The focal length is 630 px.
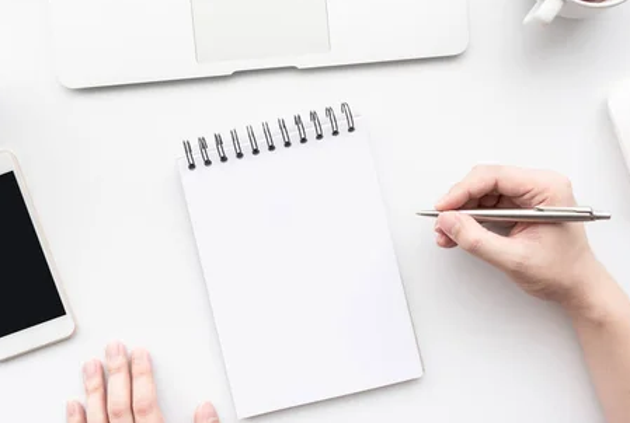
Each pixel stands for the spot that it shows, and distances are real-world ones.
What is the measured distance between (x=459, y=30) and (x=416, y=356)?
33 cm

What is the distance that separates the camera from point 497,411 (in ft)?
2.17

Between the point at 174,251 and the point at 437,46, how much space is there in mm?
331

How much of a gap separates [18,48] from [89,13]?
87 mm

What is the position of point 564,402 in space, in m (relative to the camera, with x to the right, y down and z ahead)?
(0.25, 0.20, 0.67)

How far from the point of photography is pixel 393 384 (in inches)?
25.7

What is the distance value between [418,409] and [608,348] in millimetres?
193

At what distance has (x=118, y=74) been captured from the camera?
0.60 meters

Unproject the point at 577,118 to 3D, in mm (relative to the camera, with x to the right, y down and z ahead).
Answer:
(266, -95, 657)

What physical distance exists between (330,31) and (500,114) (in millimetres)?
193

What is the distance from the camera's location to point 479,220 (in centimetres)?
59

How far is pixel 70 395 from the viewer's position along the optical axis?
0.63 metres

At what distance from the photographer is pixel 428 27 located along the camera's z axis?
62 cm

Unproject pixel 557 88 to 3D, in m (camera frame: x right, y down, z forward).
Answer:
(0.25, -0.12, 0.65)

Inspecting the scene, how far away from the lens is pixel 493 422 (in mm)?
663

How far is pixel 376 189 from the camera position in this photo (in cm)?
64

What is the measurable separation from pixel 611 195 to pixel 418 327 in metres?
0.24

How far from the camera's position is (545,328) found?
0.67m
